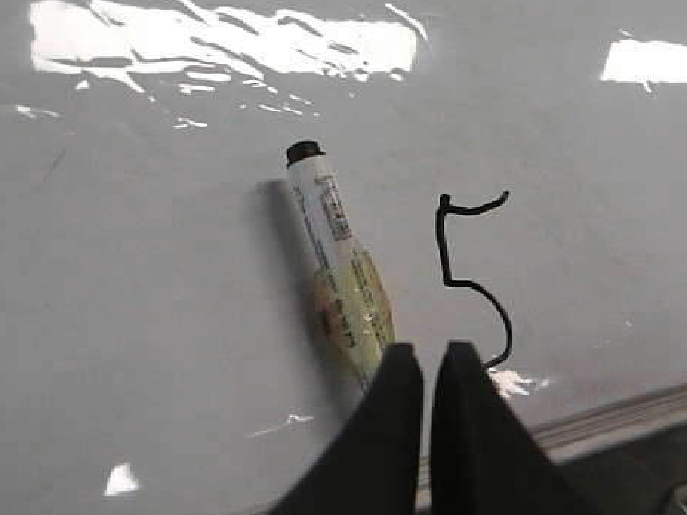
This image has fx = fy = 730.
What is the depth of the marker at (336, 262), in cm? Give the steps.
Real size: about 2.3 cm
Opposite edges: (311, 272), (368, 251)
Size in the image = sqrt((368 - 311)^2 + (272 - 251)^2) = 61 px
Depth = focal length * real size / size in the image = 730 * 2.3 / 61 = 27.5 cm
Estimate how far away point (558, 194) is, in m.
0.365
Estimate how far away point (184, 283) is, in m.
0.264
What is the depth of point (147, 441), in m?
0.246
